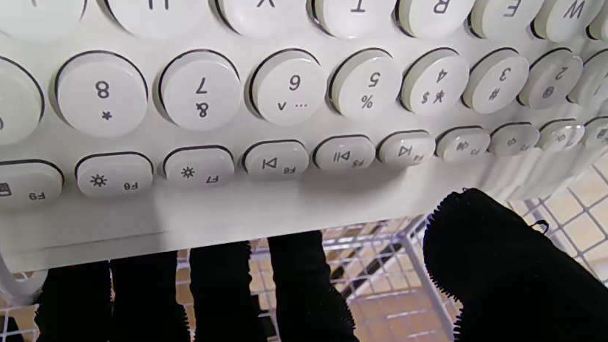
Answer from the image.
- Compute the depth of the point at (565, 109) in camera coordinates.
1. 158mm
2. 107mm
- 2
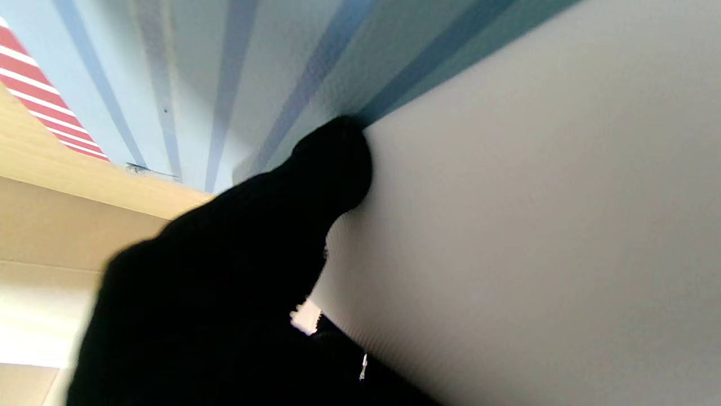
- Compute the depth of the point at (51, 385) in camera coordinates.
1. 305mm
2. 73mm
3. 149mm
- 1
